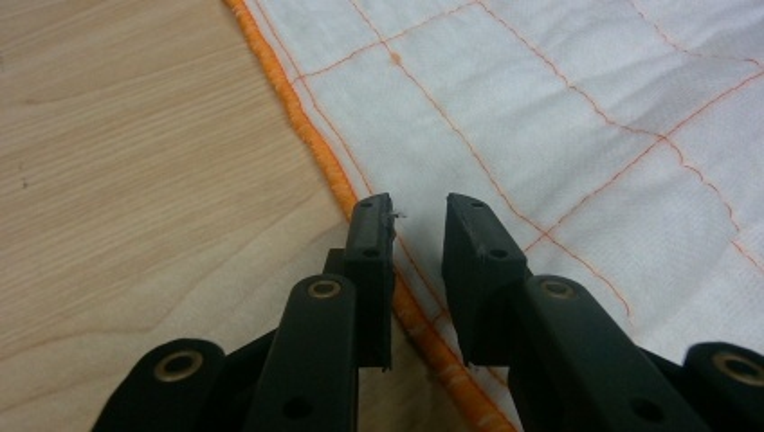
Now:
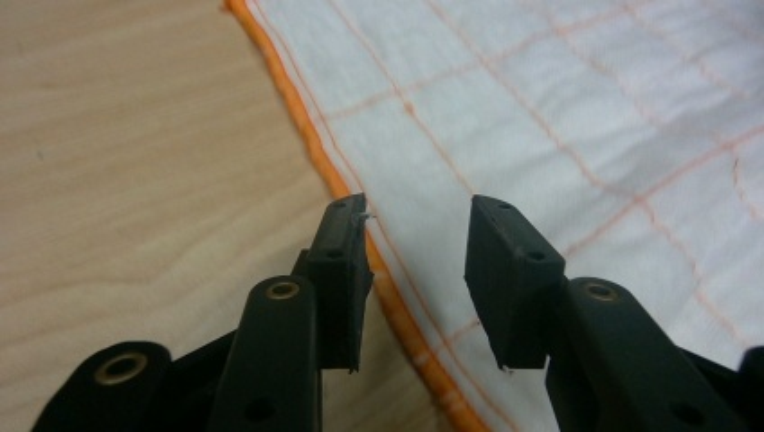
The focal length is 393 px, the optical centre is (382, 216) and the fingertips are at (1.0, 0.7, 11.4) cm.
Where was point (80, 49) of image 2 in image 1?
[64, 56]
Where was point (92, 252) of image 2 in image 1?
[84, 297]
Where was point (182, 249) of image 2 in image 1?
[184, 287]
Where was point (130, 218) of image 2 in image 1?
[124, 253]
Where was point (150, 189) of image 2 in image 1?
[145, 216]
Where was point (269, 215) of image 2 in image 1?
[279, 238]
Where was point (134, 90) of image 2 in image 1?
[123, 99]
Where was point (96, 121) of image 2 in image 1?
[83, 139]
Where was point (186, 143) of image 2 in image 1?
[182, 156]
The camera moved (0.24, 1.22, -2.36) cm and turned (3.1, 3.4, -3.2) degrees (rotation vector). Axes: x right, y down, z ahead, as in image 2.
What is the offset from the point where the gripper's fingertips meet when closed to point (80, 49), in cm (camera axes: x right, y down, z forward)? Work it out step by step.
Same point in image 1: (64, 56)
Lens distortion: small
Without the rotation = (64, 56) rotated by (-3.1, -3.4, 3.2) degrees = (41, 54)
Disparity in x = 41 - 80 = -39 px
Pixels from centre = 41 - 382 = -341 px
Depth = (focal length * move right - pixels from centre * move ahead) / disparity = (393 * 0.24 - (-341) * (-2.36)) / (-39) = (94.32 - 804.76) / (-39) = -710.44 / (-39) = 18.2 cm
Right of the camera ≈ -14.2 cm
Down from the camera ≈ -7.8 cm
Offset = (right, down, depth) - fingertips = (-14.2, -7.8, 18.2) - (1.0, 0.7, 11.4) = (-15.2, -8.5, 6.8) cm
If I closed now, would that point be between the fingertips? no
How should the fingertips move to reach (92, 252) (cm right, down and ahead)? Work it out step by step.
Same point in image 1: (84, 297)
Lens distortion: small
Without the rotation = (84, 297) rotated by (-3.1, -3.4, 3.2) degrees = (37, 305)
Disparity in x = 37 - 92 = -55 px
Pixels from centre = 37 - 382 = -345 px
Depth = (focal length * move right - pixels from centre * move ahead) / disparity = (393 * 0.24 - (-345) * (-2.36)) / (-55) = (94.32 - 814.2) / (-55) = -719.88 / (-55) = 13.1 cm
Right of the camera = (x - centre x) * depth / focal length = (92 - 382) * 13.1 / 393 = -9.7 cm
Down from the camera = (y - centre y) * depth / focal length = (252 - 216) * 13.1 / 393 = 1.2 cm
Offset = (right, down, depth) - fingertips = (-9.7, 1.2, 13.1) - (1.0, 0.7, 11.4) = (-10.7, 0.5, 1.7) cm
If I closed now, would that point be between the fingertips? no
